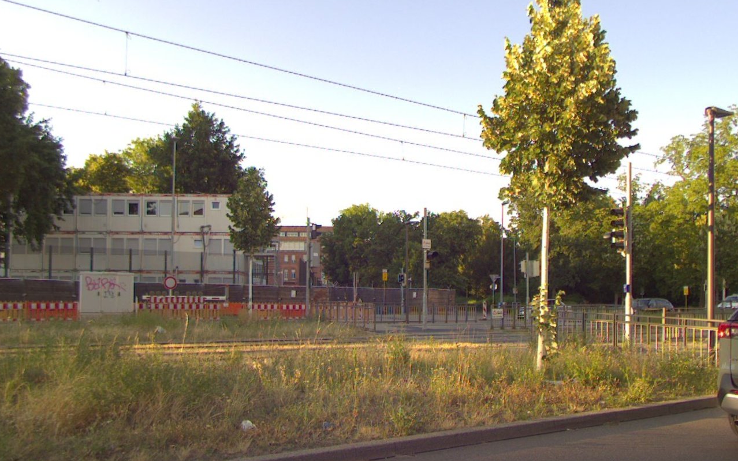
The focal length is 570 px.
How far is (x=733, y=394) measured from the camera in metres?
5.13

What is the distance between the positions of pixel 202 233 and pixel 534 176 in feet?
121

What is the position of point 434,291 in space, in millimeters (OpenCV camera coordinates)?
(5698, 5147, 49954)

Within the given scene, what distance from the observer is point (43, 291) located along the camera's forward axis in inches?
1213

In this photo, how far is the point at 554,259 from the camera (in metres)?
63.9

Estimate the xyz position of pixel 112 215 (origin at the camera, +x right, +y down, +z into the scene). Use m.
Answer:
(-19.33, -1.09, 42.36)

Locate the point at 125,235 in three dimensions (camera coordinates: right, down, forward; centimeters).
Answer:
(-1841, 38, 4227)

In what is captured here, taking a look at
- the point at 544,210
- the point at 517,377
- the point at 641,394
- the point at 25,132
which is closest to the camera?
the point at 641,394

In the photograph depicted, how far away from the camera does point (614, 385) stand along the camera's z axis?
306 inches

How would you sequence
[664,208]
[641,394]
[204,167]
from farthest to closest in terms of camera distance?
[664,208], [204,167], [641,394]

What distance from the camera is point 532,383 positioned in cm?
749

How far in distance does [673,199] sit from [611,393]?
65155mm

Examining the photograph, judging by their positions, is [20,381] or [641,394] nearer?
[20,381]

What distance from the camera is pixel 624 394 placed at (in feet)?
23.5

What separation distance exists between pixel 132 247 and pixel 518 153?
38427 mm

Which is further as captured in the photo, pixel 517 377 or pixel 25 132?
pixel 25 132

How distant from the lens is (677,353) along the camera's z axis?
8554 mm

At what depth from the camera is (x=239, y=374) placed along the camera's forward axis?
770 cm

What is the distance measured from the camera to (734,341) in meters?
5.24

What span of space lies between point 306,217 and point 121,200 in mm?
20102

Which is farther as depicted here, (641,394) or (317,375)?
(317,375)

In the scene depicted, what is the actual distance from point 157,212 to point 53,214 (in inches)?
304

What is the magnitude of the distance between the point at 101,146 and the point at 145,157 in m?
4.78
